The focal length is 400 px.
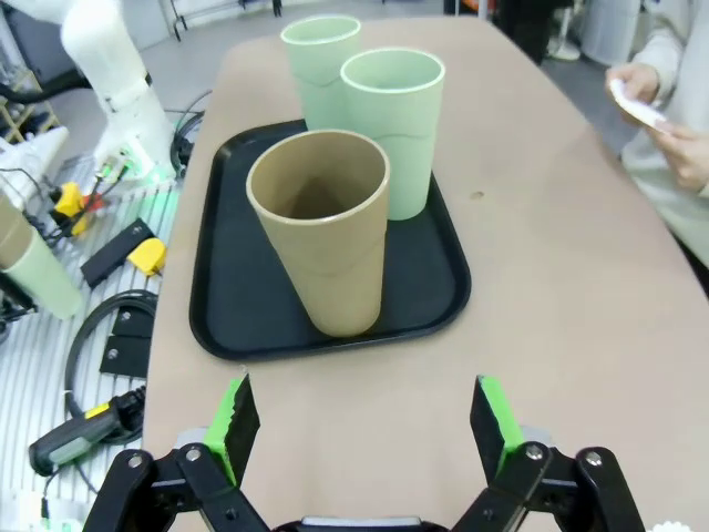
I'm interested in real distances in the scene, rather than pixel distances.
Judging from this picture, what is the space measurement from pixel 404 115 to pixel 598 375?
0.903 ft

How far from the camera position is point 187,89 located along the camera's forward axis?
2.42m

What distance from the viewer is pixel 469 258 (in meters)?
0.38

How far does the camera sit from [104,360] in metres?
0.49

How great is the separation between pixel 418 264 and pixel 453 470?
19.1cm

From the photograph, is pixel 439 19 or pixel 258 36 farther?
pixel 258 36

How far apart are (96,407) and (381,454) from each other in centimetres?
38.2

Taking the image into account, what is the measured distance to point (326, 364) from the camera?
333 mm

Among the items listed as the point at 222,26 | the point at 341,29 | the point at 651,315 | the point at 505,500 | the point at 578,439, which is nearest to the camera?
the point at 505,500

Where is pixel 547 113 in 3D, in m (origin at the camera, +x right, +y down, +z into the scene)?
(0.283, -0.245, 0.526)

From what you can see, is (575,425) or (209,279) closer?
(575,425)

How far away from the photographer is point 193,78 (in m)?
2.52

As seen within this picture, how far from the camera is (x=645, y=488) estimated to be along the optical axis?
9.40 inches

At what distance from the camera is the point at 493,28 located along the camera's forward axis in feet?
2.38

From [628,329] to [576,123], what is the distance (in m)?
0.34

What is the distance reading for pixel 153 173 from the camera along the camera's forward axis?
0.71 meters

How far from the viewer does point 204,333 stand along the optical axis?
0.35 m

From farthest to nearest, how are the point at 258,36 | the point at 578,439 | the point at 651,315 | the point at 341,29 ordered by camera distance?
the point at 258,36 > the point at 341,29 > the point at 651,315 > the point at 578,439

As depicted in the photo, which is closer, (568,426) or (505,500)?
(505,500)

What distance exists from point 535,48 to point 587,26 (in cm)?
91.3

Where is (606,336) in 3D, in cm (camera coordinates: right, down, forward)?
(22.9, 5.5, 32.2)

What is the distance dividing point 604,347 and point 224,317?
0.35 metres

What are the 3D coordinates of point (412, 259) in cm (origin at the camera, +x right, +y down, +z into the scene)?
(5.1, -1.6, 38.3)
